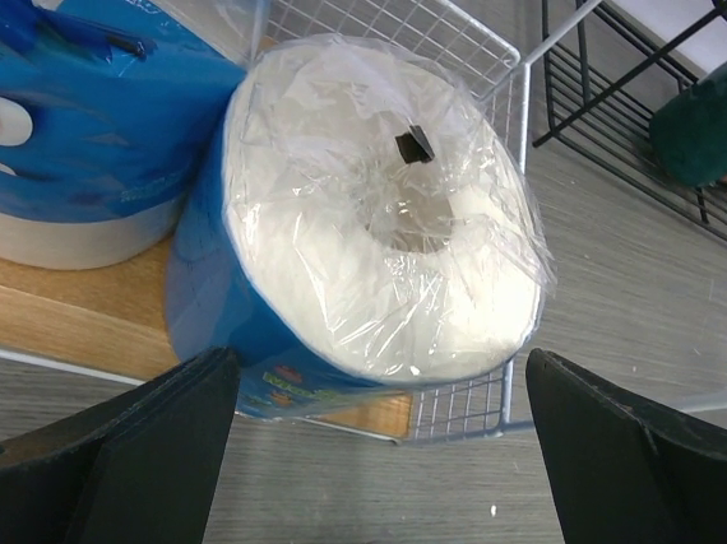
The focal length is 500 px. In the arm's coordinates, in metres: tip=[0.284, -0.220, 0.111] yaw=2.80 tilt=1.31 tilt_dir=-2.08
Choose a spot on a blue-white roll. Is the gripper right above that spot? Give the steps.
Blue-white roll: pixel (380, 238)
Going straight down, the gripper lands at: (382, 365)
Offset right in the picture ~ -0.015 m
Offset up in the picture ~ 0.028 m
Picture right, in the arm's axes = (cos(yaw), sin(yaw)) = (cos(2.80), sin(2.80)) = (-0.942, 0.335)
Picture up, in the arm's axes = (-sin(yaw), cos(yaw)) = (-0.335, -0.942)
Move = offset right * picture right + offset up * picture up = -0.015 * (-0.942, 0.335) + 0.028 * (-0.335, -0.942) = (0.005, -0.031) m
New position = tip + move = (0.284, -0.220) + (0.005, -0.031) = (0.289, -0.251) m
Distance to move = sqrt(0.005**2 + (-0.031)**2) = 0.031 m
Lined up (within 0.02 m)? 0.031 >= 0.02, so no
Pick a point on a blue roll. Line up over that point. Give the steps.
Blue roll: pixel (74, 124)
Going straight down, the gripper lands at: (382, 365)
Offset right in the picture ~ -0.088 m
Offset up in the picture ~ 0.039 m
Picture right, in the arm's axes = (cos(yaw), sin(yaw)) = (cos(2.80), sin(2.80)) = (-0.942, 0.335)
Picture up, in the arm's axes = (-sin(yaw), cos(yaw)) = (-0.335, -0.942)
Move = offset right * picture right + offset up * picture up = -0.088 * (-0.942, 0.335) + 0.039 * (-0.335, -0.942) = (0.070, -0.066) m
New position = tip + move = (0.284, -0.220) + (0.070, -0.066) = (0.354, -0.286) m
Distance to move = sqrt(0.070**2 + (-0.066)**2) = 0.096 m
Lined up already (within 0.02 m)? 0.096 >= 0.02, so no
